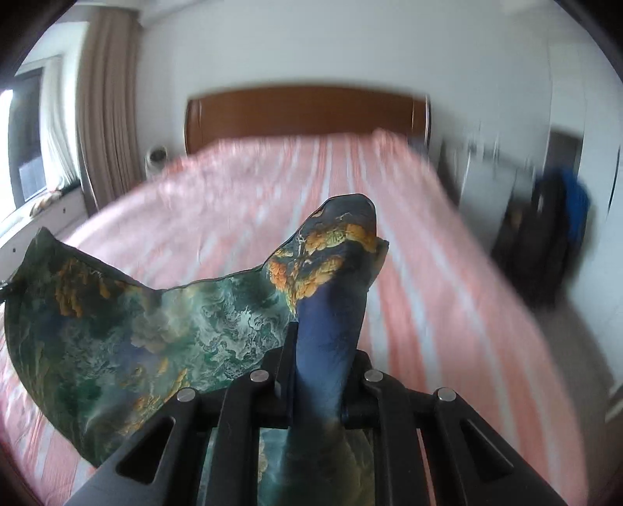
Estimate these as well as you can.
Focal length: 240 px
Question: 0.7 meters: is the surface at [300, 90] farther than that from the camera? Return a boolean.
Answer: true

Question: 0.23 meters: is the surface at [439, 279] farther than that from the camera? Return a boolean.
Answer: true

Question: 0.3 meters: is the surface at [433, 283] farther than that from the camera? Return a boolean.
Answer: true

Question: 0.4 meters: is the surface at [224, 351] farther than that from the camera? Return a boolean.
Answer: false

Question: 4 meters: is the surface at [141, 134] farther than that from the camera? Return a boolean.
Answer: false

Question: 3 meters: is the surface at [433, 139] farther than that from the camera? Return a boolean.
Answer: false

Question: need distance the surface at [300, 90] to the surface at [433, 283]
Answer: 1.70 meters

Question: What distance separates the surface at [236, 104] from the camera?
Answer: 1.48 meters

